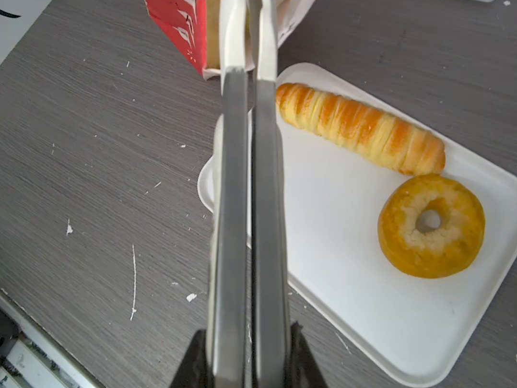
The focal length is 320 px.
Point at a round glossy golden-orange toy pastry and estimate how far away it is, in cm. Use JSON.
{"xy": [436, 253], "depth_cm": 28.8}
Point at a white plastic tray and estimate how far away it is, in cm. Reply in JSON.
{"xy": [410, 319], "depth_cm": 30.5}
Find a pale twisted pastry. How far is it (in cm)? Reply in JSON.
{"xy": [398, 145], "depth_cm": 33.8}
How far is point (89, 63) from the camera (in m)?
0.523
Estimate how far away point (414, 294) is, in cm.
31.2
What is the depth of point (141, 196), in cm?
41.5
